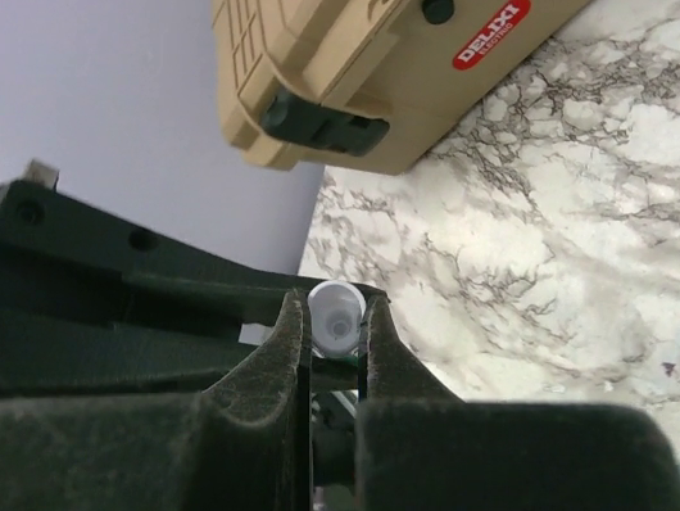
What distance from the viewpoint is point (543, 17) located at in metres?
0.391

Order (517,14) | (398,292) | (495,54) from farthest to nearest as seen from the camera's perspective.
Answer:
(398,292) > (495,54) > (517,14)

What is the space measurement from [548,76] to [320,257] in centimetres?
40.0

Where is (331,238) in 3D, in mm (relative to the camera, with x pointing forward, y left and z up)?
(702, 11, 24)

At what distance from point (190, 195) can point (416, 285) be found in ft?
1.147

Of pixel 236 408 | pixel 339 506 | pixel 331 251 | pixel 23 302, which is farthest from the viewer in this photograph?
pixel 331 251

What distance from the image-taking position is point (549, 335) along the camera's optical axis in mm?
403

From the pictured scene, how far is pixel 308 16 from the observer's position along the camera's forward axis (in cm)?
35.8

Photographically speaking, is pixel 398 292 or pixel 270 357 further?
pixel 398 292

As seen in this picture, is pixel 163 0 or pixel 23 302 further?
pixel 163 0

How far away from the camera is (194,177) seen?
69.8cm

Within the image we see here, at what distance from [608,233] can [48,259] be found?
1.181 ft

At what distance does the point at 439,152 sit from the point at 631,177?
215 mm

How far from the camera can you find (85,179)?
0.638m

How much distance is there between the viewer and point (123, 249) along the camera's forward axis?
16.3cm

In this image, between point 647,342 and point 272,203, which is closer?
point 647,342

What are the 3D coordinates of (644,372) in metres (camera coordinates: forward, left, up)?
(0.338, -0.212, -0.082)

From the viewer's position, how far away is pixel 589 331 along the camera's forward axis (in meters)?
0.375

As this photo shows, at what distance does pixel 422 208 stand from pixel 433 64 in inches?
6.79

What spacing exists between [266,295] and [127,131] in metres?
0.561

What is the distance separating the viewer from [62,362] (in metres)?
0.148

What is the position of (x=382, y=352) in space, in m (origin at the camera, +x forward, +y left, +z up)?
(0.099, -0.008, -0.019)

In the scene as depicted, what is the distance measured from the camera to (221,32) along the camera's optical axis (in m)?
0.493
